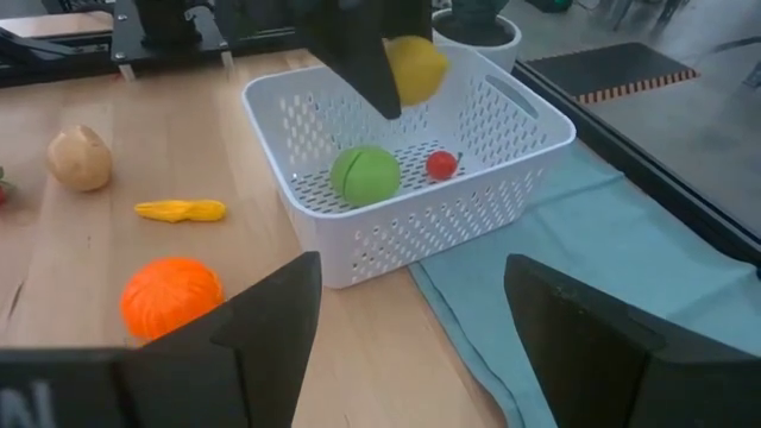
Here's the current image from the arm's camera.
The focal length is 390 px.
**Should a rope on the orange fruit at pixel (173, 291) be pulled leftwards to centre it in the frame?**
No

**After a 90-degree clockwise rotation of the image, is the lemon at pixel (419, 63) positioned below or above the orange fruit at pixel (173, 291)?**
Below

